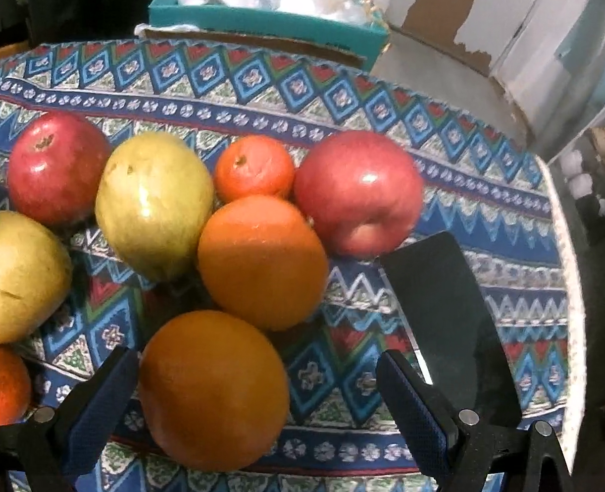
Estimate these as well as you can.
Q1. Give me the range from the camera to the flat black glossy slab at 444,305. [m] Round it. Return JSON.
A1. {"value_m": 0.18}

Q2. Give me the range from the camera to the surface at 439,308. [m] Round it. Return JSON.
A2. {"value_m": 0.18}

Q3. Give me the range from the camera to the smooth yellow-green pear at 154,206. [m] Round it. Return JSON.
A3. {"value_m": 0.12}

Q4. Give me the range from the camera to the glossy red apple at 360,191. [m] Round it. Return JSON.
A4. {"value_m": 0.14}

Q5. Give me the range from the camera to the surface at 472,383. [m] Round it. Return JSON.
A5. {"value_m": 0.16}

Q6. Give me the range from the camera to the surface at 243,20. [m] Round it. Return JSON.
A6. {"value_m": 0.33}

Q7. Depth check: which is nearer the camera, the surface at 471,81 or the surface at 17,410? Return JSON.
A7. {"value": "surface at 17,410"}

